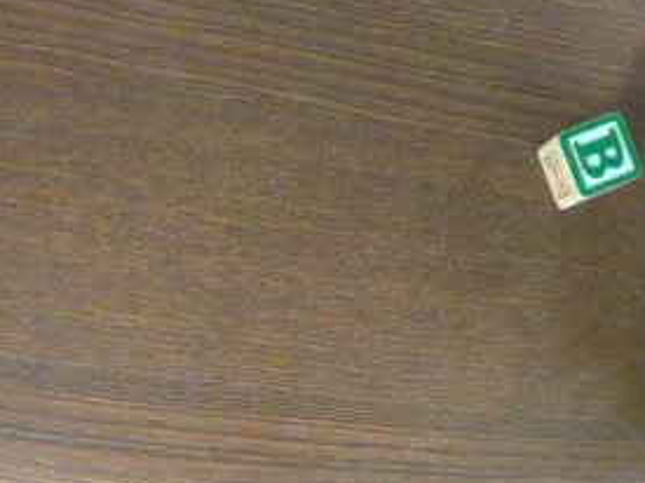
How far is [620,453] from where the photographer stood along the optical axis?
1.082 feet

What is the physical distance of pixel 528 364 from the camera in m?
0.335

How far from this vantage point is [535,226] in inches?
13.50

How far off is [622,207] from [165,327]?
0.214 m

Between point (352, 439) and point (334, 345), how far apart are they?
0.139ft

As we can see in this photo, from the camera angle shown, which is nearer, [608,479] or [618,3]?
[608,479]

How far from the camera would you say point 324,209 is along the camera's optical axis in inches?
13.57

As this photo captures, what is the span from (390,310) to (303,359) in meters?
0.044

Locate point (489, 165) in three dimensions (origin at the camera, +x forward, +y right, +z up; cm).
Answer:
(34.7, 7.6, 3.4)

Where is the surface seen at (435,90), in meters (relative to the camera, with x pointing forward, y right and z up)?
(0.351, 0.052, 0.068)

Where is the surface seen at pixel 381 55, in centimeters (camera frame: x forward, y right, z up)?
(35.3, 2.7, 8.4)

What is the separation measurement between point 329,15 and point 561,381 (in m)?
0.197

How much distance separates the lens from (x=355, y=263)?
342mm

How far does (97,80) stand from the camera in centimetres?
35.3

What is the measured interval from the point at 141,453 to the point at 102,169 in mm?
126

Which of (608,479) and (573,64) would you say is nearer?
(608,479)

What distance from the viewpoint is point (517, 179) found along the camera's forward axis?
346 millimetres

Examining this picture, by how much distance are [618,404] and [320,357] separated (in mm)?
137

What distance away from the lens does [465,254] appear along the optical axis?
34.2 cm

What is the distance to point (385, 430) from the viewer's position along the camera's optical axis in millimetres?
332

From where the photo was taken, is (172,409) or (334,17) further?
(334,17)
